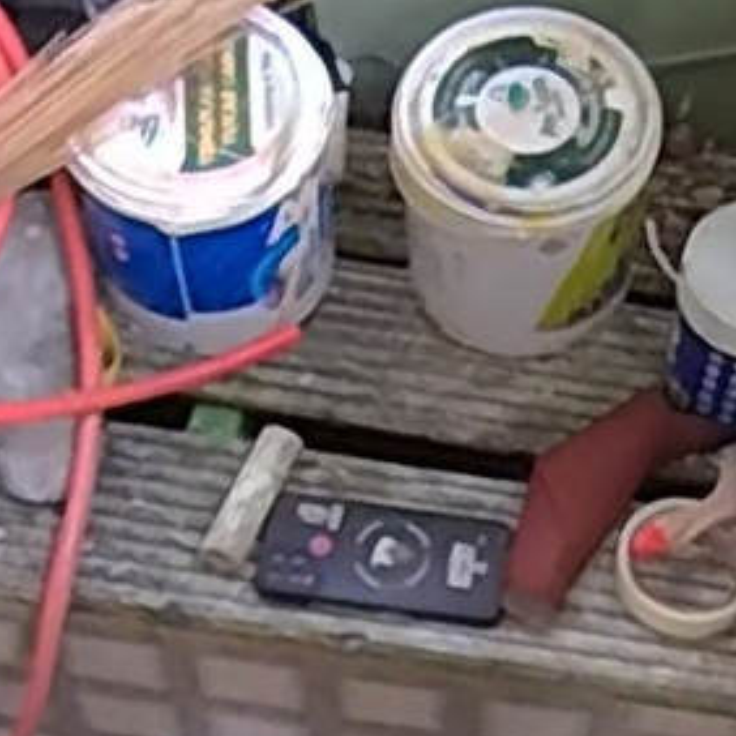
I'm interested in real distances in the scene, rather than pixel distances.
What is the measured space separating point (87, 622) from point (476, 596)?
0.874 ft

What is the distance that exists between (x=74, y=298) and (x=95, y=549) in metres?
0.182

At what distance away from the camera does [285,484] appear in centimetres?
117.8

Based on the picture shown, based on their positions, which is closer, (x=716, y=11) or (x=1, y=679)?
(x=716, y=11)

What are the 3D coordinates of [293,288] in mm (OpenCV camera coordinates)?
(-56, -61, 1229)

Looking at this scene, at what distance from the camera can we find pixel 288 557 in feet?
3.731

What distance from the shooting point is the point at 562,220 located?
1090mm

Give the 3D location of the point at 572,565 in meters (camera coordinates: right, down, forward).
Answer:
(0.143, 0.137, 1.130)

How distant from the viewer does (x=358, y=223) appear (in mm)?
1339

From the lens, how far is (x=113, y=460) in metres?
1.206

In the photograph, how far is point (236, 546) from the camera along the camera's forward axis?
1134 millimetres

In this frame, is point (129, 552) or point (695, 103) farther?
point (695, 103)

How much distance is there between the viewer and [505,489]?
117.5cm

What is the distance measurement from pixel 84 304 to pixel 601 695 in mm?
463

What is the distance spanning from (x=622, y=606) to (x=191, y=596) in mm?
296

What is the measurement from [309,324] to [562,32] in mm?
307

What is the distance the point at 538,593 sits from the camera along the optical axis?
3.637 ft

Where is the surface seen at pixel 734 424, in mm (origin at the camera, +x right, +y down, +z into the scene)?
(265, 41, 1156)

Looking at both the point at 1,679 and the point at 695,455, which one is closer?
the point at 695,455

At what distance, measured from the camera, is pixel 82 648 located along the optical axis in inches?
48.78

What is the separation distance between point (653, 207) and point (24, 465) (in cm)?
52.8
